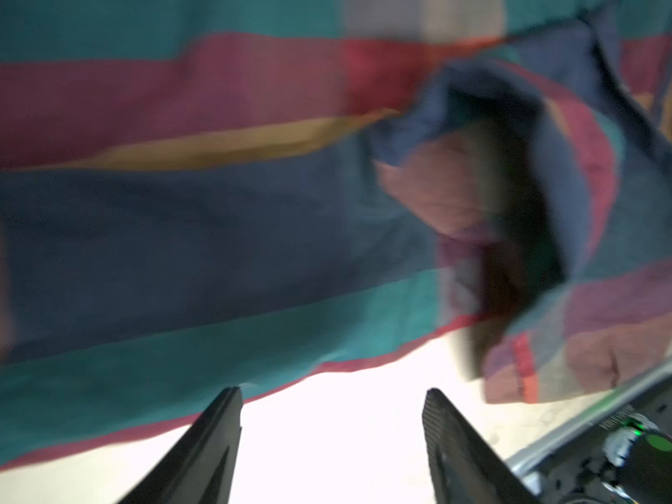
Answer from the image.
To grab the cloth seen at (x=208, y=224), do I steer left or right?

left

How far ahead of your fingertips is the cloth, counting only the way the gripper faces, in inches?

approximately 2.1 inches

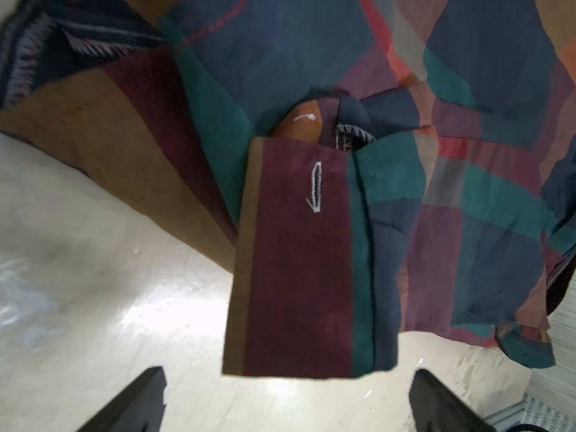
To grab the cloth seen at (x=465, y=143), do I steer left or right?

right

How far ahead of your fingertips is the cloth seen at (x=465, y=143), counting only the way the gripper faces, in inches?

approximately 5.6 inches

